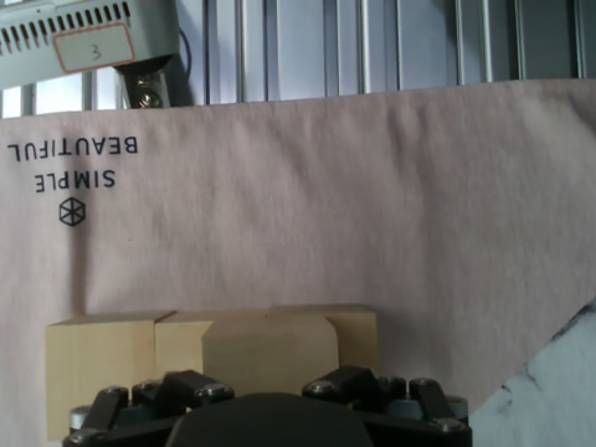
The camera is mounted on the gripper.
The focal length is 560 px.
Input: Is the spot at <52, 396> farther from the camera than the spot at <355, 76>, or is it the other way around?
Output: spot at <355, 76>
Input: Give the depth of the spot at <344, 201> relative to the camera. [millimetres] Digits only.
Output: 362
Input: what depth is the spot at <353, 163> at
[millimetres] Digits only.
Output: 363
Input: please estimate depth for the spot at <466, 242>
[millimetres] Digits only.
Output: 363
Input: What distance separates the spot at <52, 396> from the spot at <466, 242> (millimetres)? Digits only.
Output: 259
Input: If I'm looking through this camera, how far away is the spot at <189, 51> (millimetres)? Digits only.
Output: 369
